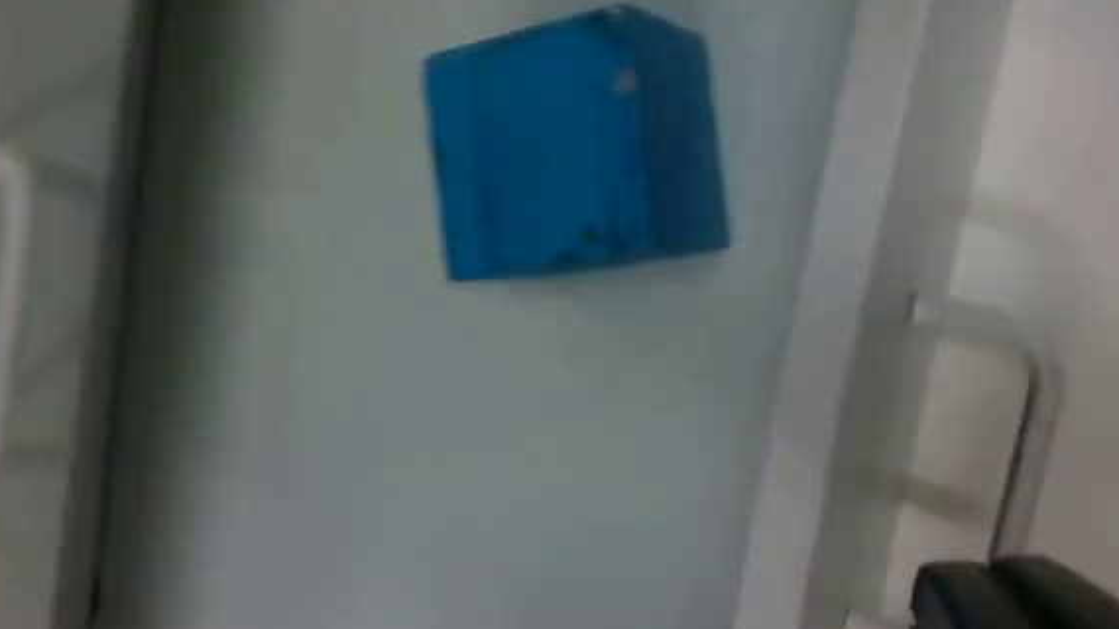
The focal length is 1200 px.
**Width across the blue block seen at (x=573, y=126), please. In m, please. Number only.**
0.068

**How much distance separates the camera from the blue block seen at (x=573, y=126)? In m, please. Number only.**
0.248

